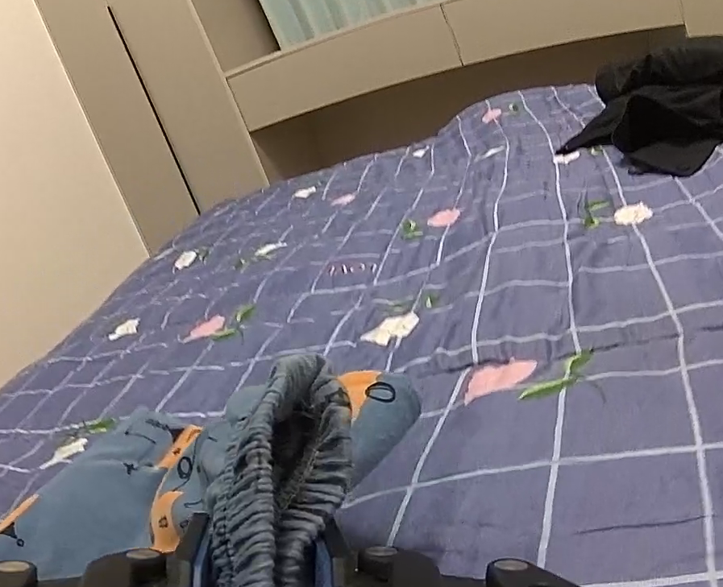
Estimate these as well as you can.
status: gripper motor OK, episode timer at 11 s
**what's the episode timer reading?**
11 s

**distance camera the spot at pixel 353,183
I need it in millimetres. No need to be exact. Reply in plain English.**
The spot at pixel 353,183 appears at a camera distance of 1082 millimeters.

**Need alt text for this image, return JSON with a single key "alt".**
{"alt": "Wrist-camera view of a gripper holding blue and orange clothing above a bed with a floral grid cover"}

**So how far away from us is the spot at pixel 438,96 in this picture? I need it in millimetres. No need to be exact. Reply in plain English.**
By my estimate, the spot at pixel 438,96 is 1756 millimeters from the camera.

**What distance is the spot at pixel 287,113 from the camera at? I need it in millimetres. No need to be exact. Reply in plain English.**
Along the camera's viewing axis, the spot at pixel 287,113 is 1805 millimeters out.

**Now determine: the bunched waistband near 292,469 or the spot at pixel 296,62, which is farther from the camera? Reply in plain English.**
Of the two, the bunched waistband near 292,469 and the spot at pixel 296,62, the farther is the spot at pixel 296,62.

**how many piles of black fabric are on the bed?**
One

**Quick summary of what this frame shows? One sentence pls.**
A gripper holds the gathered elastic part of a blue garment with orange patches over a bed with a blue-purple, white-gridded floral cover, with black fabric lying at the far right and cabinets behind.

